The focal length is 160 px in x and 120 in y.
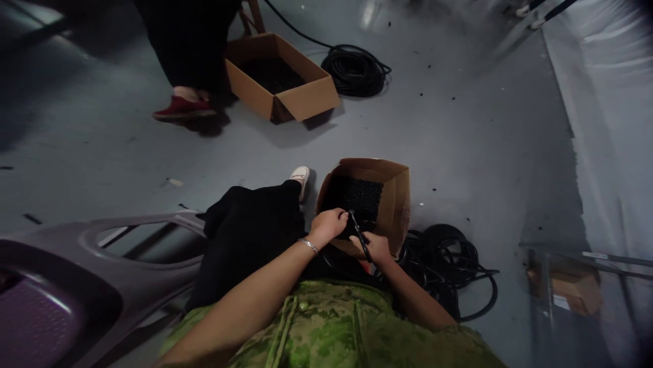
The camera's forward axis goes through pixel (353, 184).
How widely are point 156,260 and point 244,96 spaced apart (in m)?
1.009

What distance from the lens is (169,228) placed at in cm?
65.8

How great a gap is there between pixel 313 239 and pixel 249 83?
0.921 meters

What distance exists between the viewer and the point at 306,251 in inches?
11.22

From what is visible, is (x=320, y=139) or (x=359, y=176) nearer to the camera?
(x=359, y=176)

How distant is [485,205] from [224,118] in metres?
1.759

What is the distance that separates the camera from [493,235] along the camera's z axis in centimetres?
109.8

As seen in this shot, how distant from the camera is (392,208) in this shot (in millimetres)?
679

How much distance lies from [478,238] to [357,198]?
91.8 centimetres

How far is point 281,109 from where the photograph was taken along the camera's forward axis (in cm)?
80.4

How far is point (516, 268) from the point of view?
1090 mm

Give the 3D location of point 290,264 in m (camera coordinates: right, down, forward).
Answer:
(-0.101, 0.171, 0.261)

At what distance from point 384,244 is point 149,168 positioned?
3.549 ft

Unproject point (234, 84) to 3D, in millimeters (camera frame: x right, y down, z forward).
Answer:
(-576, -637, 786)

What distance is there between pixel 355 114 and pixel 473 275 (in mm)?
1416

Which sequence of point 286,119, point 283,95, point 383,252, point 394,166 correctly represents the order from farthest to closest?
point 286,119 > point 283,95 > point 394,166 > point 383,252

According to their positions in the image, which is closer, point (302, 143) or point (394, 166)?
point (394, 166)

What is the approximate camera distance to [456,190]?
110.4 centimetres

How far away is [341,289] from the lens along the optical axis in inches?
11.24

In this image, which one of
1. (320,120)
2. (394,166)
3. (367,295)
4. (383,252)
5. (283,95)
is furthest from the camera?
(320,120)

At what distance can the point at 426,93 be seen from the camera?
125.7 centimetres

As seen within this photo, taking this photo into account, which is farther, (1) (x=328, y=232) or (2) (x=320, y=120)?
(2) (x=320, y=120)

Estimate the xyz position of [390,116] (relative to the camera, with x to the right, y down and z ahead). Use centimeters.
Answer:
(26.2, -63.0, 114.4)
